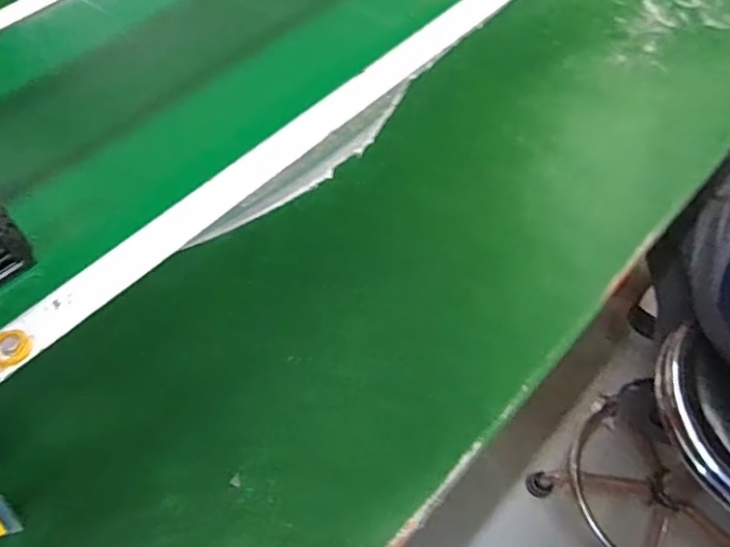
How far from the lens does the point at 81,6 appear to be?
72.9 centimetres

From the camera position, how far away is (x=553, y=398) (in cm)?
116.7

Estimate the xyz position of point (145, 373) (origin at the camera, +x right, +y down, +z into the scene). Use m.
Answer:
(-0.175, 0.080, 0.439)

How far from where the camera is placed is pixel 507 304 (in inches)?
19.10

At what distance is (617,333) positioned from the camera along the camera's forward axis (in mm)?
1266

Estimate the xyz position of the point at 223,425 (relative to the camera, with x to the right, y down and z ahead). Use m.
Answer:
(-0.106, 0.114, 0.416)

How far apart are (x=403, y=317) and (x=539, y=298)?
0.11m

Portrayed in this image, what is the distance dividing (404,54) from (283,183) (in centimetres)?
23.1

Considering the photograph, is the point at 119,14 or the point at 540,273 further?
the point at 119,14

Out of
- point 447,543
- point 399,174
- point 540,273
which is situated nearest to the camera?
point 540,273

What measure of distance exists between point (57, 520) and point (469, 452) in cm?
28.8

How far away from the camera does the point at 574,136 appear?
0.59 metres

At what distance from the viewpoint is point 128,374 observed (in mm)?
437

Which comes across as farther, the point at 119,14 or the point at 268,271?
the point at 119,14

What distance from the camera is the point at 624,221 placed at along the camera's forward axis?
527mm

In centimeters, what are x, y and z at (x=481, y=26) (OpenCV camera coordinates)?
(13.4, -29.0, 70.1)

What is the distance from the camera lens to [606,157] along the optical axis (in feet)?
1.88

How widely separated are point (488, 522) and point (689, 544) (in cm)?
31.0

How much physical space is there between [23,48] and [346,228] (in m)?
0.55

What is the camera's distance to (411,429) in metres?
0.42

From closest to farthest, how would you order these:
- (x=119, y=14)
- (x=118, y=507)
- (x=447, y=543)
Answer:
(x=118, y=507) → (x=119, y=14) → (x=447, y=543)

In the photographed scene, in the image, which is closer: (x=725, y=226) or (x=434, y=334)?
(x=434, y=334)

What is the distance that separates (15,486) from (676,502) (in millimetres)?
1012
